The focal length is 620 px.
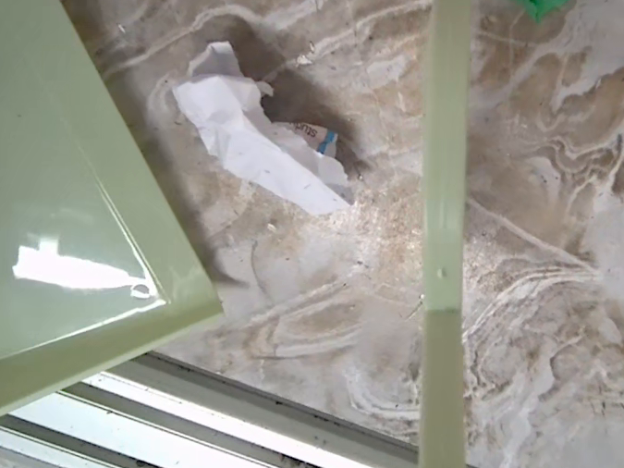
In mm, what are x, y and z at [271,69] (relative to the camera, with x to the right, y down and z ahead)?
(-11, -52, 219)

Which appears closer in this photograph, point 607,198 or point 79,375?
point 607,198

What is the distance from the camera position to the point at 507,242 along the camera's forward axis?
0.22 metres

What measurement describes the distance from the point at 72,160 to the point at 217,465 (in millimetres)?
139

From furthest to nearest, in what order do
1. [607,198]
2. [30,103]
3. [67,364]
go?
1. [67,364]
2. [30,103]
3. [607,198]

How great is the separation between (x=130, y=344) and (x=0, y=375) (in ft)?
0.15

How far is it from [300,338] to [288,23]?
113 millimetres

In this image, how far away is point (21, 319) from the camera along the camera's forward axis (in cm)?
25.2

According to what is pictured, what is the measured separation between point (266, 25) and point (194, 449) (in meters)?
0.17

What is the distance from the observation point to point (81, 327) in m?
0.25

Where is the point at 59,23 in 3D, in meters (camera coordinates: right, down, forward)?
(-0.076, -0.062, 0.221)

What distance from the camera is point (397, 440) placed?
26.7 cm

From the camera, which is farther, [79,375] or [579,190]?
[79,375]

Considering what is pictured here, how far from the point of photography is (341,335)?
0.25m

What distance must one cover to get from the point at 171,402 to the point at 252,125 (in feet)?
0.42

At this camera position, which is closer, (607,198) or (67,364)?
(607,198)

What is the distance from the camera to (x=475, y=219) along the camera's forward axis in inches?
8.63

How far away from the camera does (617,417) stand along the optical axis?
23.4cm

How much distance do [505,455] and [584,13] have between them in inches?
6.65

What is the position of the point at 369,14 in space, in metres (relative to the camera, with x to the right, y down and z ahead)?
(0.020, -0.067, 0.204)

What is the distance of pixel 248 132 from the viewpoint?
0.22 m

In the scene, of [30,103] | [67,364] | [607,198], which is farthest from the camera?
[67,364]

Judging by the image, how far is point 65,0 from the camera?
0.751 feet
